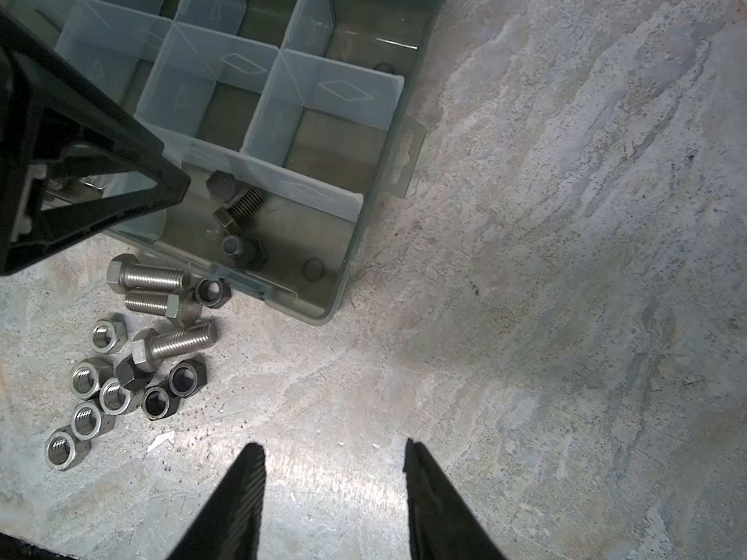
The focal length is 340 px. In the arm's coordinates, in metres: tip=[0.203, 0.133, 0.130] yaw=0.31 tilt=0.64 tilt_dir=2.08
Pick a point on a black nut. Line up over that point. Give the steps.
Black nut: at (189, 374)
Spot straight below the gripper: (354, 385)
Gap right in the image ≈ -0.114 m
Gap up in the image ≈ 0.005 m
Image right, in the arm's axes = (cos(yaw), sin(yaw)) = (cos(0.31), sin(0.31)) = (0.952, 0.305)
Image up, in the arm's axes = (-sin(yaw), cos(yaw)) = (-0.305, 0.952)
Move = gap right · image right + gap up · image up = -0.114 · (0.952, 0.305) + 0.005 · (-0.305, 0.952) = (-0.110, -0.030) m
New position = tip + move = (0.203, 0.133) + (-0.110, -0.030) = (0.093, 0.103) m
Distance to move = √((-0.110)² + (-0.030)²) = 0.114 m
Lined up before moving (within 0.02 m)? 0.114 ≥ 0.02, so no
